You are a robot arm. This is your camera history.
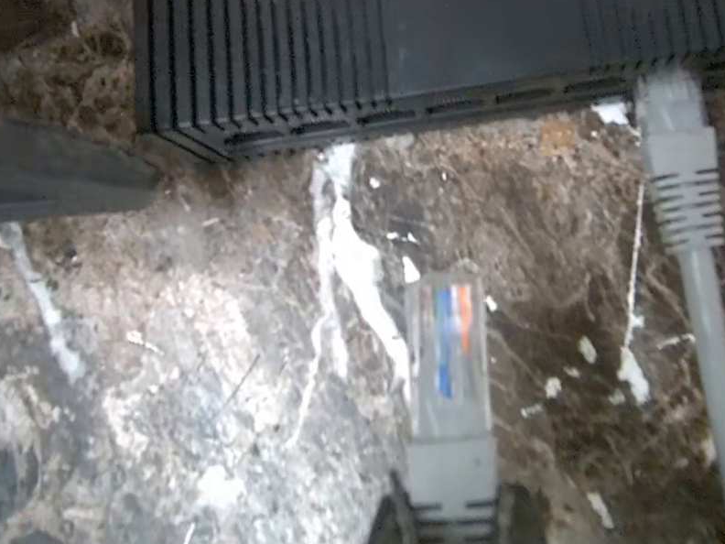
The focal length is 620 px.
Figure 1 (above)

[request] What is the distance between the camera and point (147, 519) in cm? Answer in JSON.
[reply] {"answer_cm": 15.2}
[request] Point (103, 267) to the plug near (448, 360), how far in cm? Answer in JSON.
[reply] {"answer_cm": 9.8}
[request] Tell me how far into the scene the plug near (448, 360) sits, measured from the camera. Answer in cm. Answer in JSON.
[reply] {"answer_cm": 9.1}
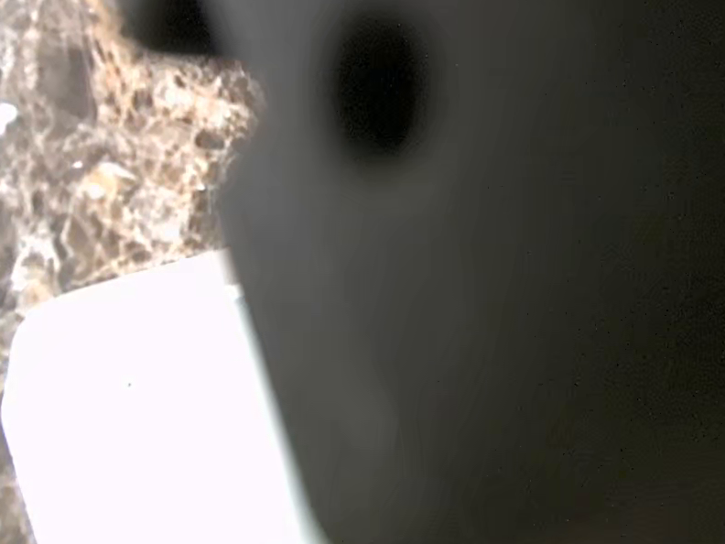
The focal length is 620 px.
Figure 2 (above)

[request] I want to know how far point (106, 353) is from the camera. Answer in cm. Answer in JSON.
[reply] {"answer_cm": 11.1}
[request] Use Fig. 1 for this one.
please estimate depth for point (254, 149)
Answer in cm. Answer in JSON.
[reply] {"answer_cm": 14.2}
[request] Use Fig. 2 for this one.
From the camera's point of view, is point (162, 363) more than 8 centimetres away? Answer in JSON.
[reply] {"answer": true}
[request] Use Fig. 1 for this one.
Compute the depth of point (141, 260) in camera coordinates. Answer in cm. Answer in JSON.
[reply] {"answer_cm": 15.5}
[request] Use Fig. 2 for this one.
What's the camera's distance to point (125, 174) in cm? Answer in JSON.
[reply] {"answer_cm": 12.5}
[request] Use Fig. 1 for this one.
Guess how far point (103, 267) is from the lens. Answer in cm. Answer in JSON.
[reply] {"answer_cm": 15.7}
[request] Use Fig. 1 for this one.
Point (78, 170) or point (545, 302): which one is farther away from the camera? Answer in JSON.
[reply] {"answer": "point (545, 302)"}
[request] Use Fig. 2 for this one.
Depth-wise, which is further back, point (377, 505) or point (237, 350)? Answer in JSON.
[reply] {"answer": "point (237, 350)"}
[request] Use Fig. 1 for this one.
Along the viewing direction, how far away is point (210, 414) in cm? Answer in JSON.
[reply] {"answer_cm": 15.0}
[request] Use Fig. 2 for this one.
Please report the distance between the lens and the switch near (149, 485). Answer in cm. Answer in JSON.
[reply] {"answer_cm": 12.1}
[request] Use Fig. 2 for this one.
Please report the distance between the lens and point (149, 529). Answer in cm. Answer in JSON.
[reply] {"answer_cm": 12.3}
